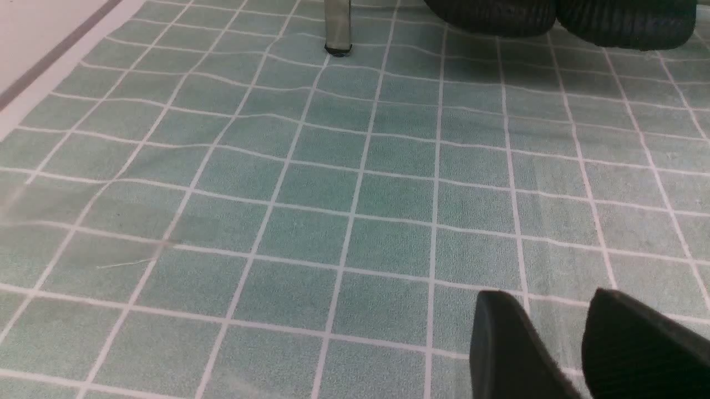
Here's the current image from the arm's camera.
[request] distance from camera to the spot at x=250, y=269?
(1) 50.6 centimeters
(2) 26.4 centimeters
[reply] (2)
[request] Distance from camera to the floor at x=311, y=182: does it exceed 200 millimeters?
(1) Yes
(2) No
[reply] (1)
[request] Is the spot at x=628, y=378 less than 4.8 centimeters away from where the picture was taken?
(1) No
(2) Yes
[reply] (1)
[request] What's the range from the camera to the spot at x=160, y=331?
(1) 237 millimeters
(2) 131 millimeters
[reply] (1)
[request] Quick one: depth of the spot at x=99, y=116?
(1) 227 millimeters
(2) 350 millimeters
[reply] (2)
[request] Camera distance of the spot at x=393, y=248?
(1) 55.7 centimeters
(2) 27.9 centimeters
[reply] (2)
